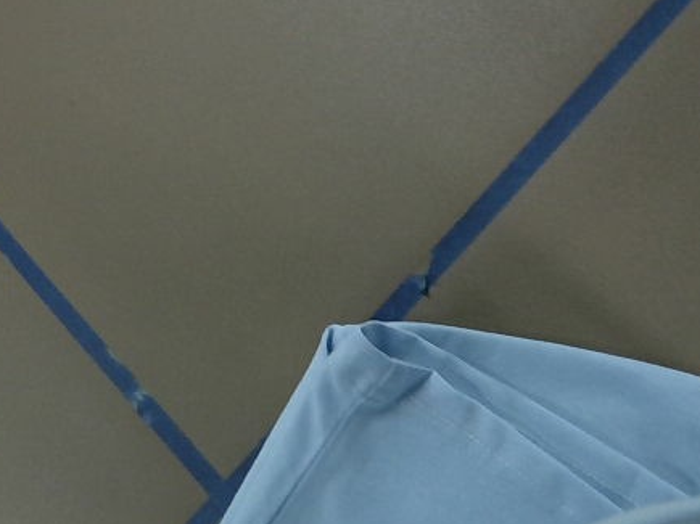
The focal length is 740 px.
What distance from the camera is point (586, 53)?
278mm

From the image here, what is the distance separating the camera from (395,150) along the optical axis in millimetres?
301

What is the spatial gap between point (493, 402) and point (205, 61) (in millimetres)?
195

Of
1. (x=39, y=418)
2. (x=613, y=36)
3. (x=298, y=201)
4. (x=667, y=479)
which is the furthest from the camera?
(x=39, y=418)

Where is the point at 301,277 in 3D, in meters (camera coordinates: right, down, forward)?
(-0.020, 0.006, 0.311)

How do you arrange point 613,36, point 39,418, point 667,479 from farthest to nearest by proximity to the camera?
point 39,418 > point 613,36 > point 667,479

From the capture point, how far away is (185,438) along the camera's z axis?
0.323 metres

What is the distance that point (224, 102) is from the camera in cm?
33.3

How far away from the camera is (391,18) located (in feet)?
1.008

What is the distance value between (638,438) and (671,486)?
0.019 m

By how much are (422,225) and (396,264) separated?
0.060 feet

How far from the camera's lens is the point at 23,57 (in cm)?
37.7

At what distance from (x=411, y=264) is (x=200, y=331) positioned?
10.0cm

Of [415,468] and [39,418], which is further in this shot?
[39,418]

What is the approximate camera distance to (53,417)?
35.0cm

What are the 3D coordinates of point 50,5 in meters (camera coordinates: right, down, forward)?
(-0.146, -0.125, 0.373)

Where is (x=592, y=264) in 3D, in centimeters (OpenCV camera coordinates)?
(8.9, 0.1, 27.0)

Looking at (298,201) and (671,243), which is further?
(298,201)

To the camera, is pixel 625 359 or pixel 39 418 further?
pixel 39 418

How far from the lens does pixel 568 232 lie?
10.79 inches

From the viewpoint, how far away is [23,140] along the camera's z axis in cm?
37.2

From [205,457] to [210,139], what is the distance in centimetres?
14.0

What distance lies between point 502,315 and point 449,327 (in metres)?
0.021
